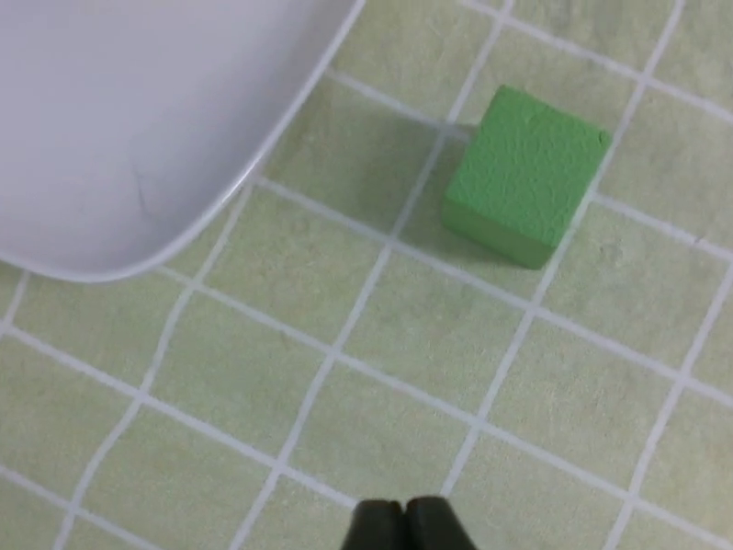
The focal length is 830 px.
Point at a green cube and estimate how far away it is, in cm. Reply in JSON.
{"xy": [535, 154], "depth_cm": 22.8}
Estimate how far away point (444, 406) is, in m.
0.26
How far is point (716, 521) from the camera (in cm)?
24.8
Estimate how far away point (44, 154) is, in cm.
26.6
